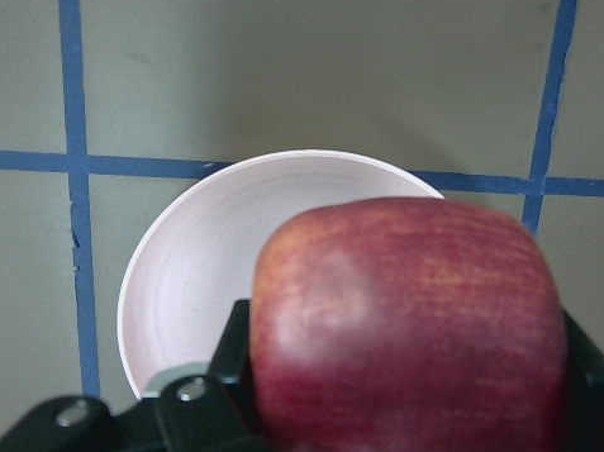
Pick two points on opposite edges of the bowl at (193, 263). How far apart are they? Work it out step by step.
Physical span ~ 15.0 cm
Edge pixels: (117, 332), (365, 157)
Span in the image = sqrt((365 - 117)**2 + (332 - 157)**2) = 304 px
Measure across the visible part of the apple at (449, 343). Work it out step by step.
Physical span ~ 6.5 cm
Edge pixels: (251, 343), (565, 343)
Span in the image = 565 - 251 = 314 px
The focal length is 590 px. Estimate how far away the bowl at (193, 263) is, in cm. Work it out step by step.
Depth = focal length * physical span / span in the image = 590 * 15.0 / 304 = 29.1 cm
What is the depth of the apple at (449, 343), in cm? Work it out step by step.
Depth = focal length * physical span / span in the image = 590 * 6.5 / 314 = 12.2 cm
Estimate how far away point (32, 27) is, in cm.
27.6
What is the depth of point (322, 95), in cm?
29.4
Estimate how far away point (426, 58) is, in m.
0.292
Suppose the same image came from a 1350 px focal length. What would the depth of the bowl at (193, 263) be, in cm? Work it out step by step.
Depth = focal length * physical span / span in the image = 1350 * 15.0 / 304 = 66.6 cm
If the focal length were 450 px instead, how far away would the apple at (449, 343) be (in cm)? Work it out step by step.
Depth = focal length * physical span / span in the image = 450 * 6.5 / 314 = 9.3 cm
